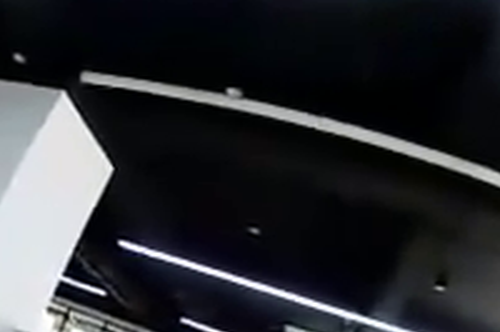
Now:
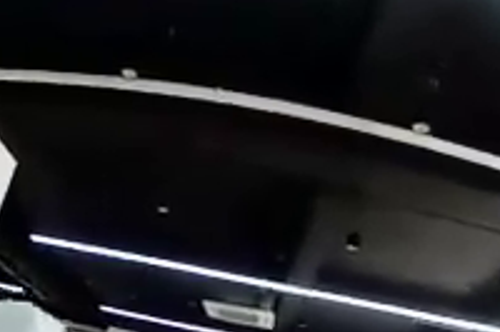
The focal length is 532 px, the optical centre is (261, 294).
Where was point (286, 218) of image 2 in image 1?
[376, 251]
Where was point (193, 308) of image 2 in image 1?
[274, 331]
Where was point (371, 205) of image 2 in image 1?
[463, 247]
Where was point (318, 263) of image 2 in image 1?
[404, 300]
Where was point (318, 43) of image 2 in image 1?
[423, 79]
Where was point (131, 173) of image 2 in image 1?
[226, 191]
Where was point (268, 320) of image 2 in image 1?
out of view
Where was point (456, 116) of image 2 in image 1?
out of view
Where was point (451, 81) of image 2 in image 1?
out of view
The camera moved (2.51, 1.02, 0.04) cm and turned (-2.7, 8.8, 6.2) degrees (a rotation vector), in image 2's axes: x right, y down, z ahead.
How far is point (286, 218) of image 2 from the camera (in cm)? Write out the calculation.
In image 1: (376, 251)
Lens distortion: small
With the camera's turn undone = (376, 251) rotated by (2.7, -8.8, -6.2) degrees = (287, 219)
Disparity in x = 287 - 286 = 1 px, too small to triangulate
Estimated depth: about 433.7 cm
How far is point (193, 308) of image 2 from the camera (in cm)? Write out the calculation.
In image 1: (274, 331)
Lens distortion: small
With the camera's turn undone = (274, 331) rotated by (2.7, -8.8, -6.2) degrees = (195, 309)
Disparity in x = 195 - 193 = 2 px, too small to triangulate
Estimated depth: about 539.1 cm
